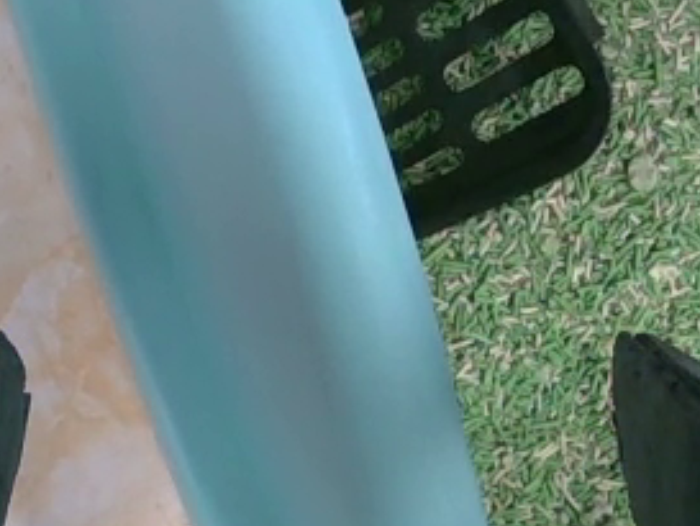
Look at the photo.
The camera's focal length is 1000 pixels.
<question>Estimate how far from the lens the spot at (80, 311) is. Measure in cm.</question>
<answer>It's 28.3 cm away.</answer>
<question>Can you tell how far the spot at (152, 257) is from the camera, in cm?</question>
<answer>Somewhere near 20.0 cm.</answer>
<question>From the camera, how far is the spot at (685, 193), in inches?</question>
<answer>Its depth is about 11.7 in.</answer>
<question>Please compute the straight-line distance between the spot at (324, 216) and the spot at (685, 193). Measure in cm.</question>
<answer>It comes to 18.3 cm.</answer>
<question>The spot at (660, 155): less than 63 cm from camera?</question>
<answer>yes</answer>
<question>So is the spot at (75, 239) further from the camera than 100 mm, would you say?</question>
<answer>yes</answer>
